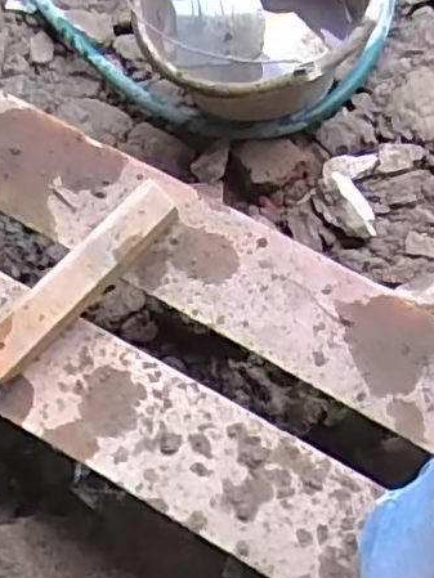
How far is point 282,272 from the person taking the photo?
689 mm

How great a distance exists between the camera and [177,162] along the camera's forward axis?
950 mm

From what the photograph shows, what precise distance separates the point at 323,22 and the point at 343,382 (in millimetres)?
508

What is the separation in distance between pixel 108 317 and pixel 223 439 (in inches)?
10.75

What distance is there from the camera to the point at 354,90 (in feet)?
3.104

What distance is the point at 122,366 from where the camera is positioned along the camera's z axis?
687 mm

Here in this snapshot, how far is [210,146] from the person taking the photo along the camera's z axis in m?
0.939

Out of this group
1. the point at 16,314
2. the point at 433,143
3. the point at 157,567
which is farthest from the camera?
the point at 433,143

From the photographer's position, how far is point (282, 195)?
0.921 meters

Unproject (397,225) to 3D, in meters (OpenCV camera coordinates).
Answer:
(0.212, -0.074, 0.862)

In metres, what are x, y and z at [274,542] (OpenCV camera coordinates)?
(0.049, 0.212, 0.638)

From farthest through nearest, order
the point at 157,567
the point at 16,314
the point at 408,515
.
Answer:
the point at 157,567 > the point at 16,314 > the point at 408,515

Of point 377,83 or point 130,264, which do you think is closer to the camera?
point 130,264

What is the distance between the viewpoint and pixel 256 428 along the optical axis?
2.187 feet

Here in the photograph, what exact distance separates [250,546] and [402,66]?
650mm

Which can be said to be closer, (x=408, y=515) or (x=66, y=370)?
(x=408, y=515)

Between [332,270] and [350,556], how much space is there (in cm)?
24.5

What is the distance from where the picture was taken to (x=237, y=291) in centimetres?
69.1

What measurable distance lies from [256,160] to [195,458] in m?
0.397

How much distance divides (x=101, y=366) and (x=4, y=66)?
52.3 centimetres

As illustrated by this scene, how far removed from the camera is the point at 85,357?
68.9 cm

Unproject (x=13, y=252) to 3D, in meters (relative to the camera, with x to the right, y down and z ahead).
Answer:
(-0.249, -0.045, 0.906)

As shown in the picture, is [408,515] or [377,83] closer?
[408,515]
